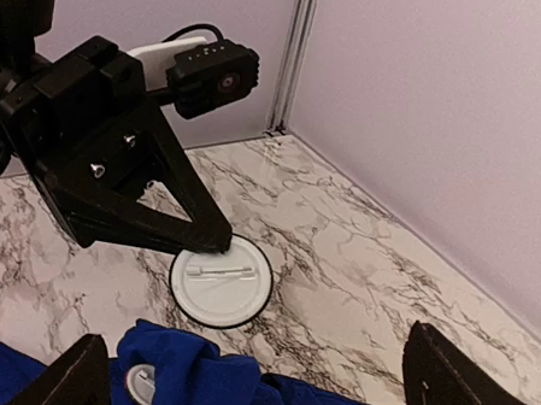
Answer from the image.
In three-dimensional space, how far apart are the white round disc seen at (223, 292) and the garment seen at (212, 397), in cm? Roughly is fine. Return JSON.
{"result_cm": 12}

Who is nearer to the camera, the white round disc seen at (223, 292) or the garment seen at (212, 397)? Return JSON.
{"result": "white round disc"}

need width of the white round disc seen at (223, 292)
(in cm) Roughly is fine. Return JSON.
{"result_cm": 4}

